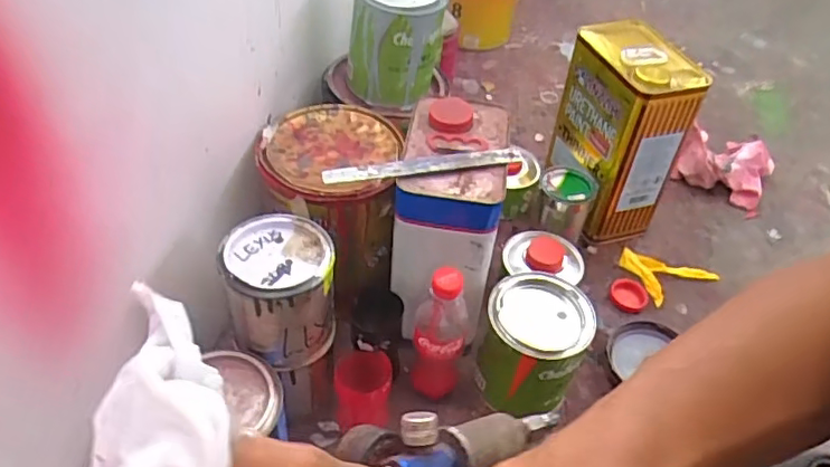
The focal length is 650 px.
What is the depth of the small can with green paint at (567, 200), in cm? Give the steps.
Edge pixels: (576, 168), (550, 232)
Real size ≈ 9.3 cm
Size in pixels = √((576 - 550)² + (232 - 168)²) = 69 px
Distance = focal length × real size / size in pixels = 650 × 9.3 / 69 = 87.6 cm
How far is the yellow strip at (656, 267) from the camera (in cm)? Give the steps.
Edge pixels: (620, 252), (718, 280)
Real size ≈ 13.5 cm
Size in pixels = √((718 - 620)² + (280 - 252)²) = 102 px
Distance = focal length × real size / size in pixels = 650 × 13.5 / 102 = 86.0 cm
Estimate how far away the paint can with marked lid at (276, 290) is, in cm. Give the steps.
Edge pixels: (277, 213), (277, 369)
Real size ≈ 14.8 cm
Size in pixels = 369 - 213 = 156 px
Distance = focal length × real size / size in pixels = 650 × 14.8 / 156 = 61.7 cm
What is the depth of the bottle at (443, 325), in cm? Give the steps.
Edge pixels: (449, 266), (431, 399)
Real size ≈ 13.8 cm
Size in pixels = √((449 - 431)² + (399 - 266)²) = 134 px
Distance = focal length × real size / size in pixels = 650 × 13.8 / 134 = 66.9 cm
